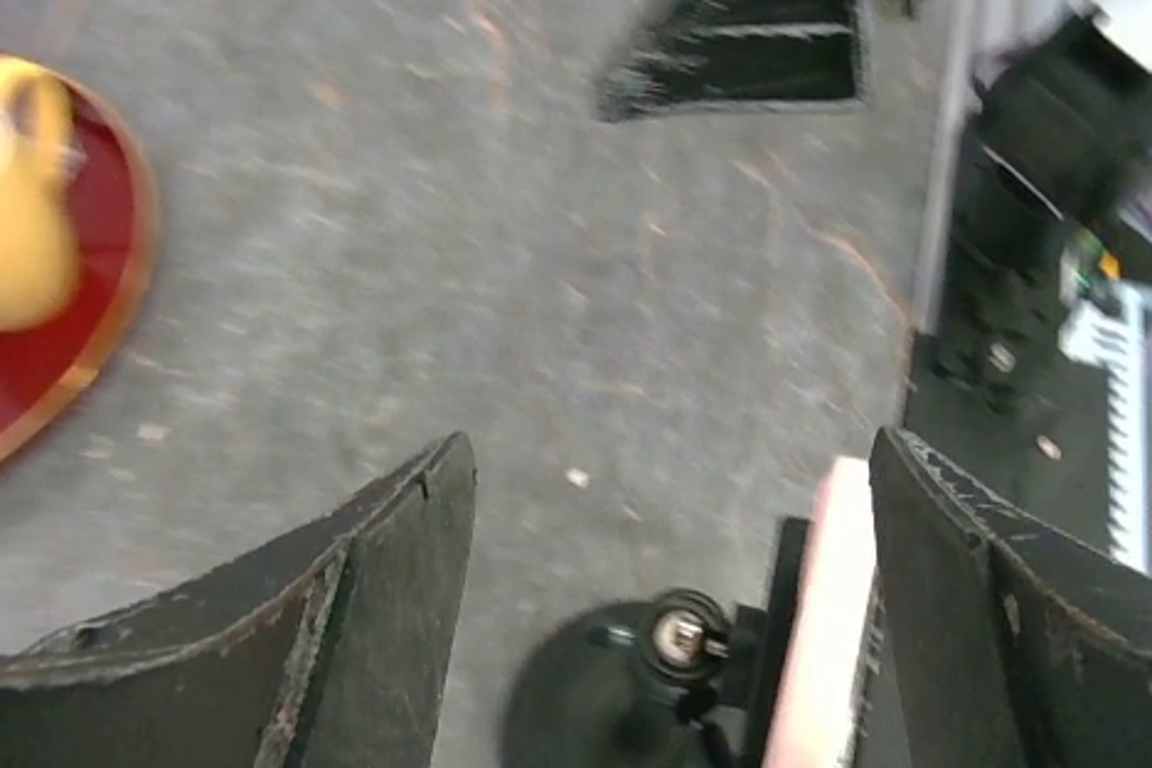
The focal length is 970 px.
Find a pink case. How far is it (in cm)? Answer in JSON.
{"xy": [813, 712], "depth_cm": 17.3}
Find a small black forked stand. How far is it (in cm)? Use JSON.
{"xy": [616, 759], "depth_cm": 39.5}
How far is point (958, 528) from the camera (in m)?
0.106
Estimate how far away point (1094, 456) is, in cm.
50.2
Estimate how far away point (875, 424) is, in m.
0.502
